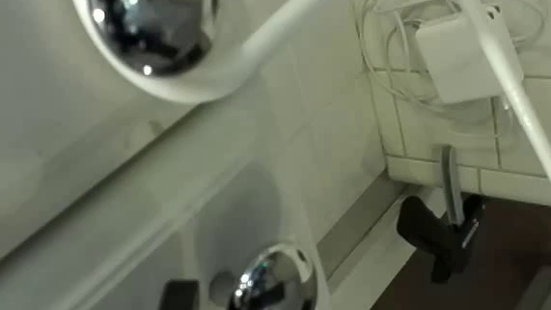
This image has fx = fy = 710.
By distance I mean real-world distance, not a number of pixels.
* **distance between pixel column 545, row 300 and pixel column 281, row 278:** 1914 millimeters
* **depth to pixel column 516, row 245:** 2085 millimeters
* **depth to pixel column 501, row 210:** 2045 millimeters
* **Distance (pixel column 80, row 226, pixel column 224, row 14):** 54 millimeters
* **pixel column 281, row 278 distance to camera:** 174 millimeters
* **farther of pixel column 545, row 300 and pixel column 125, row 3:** pixel column 545, row 300
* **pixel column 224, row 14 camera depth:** 151 millimeters
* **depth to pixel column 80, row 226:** 144 millimeters
